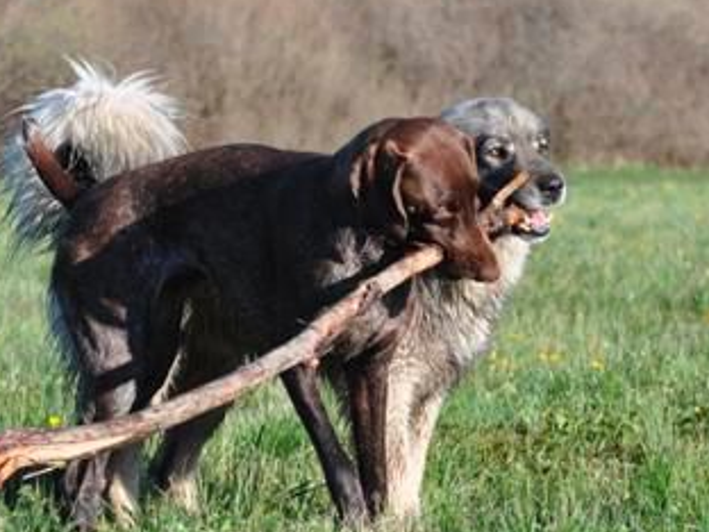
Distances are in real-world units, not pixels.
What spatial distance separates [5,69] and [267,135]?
18.6 feet

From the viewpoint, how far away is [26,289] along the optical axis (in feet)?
42.2

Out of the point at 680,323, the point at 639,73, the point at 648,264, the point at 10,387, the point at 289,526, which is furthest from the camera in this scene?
the point at 639,73

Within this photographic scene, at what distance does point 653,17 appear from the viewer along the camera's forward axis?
41.2 metres

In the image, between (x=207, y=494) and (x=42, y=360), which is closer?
(x=207, y=494)

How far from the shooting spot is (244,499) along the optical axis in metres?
6.04

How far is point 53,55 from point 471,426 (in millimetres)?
28552

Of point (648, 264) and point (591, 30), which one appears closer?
point (648, 264)

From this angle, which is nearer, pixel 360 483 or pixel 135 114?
pixel 360 483

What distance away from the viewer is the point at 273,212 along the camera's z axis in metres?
5.72

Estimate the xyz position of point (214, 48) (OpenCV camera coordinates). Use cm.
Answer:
(-305, -473, 3710)

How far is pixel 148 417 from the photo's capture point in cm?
445

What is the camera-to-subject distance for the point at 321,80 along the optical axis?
37.3 meters

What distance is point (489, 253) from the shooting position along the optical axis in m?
5.44

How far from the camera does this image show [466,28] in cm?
4096

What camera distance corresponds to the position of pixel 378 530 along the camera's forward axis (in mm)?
5121

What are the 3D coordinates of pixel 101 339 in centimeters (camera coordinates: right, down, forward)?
(-88, 25, 594)

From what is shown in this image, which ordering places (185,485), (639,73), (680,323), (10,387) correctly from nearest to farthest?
(185,485)
(10,387)
(680,323)
(639,73)

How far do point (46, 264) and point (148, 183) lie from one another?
347 inches

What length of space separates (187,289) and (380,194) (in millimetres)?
980

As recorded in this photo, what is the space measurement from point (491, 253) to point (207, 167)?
3.76 feet

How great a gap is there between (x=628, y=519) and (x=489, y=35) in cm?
3625

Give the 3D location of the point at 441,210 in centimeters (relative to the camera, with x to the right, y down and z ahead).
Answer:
(28, -18, 539)
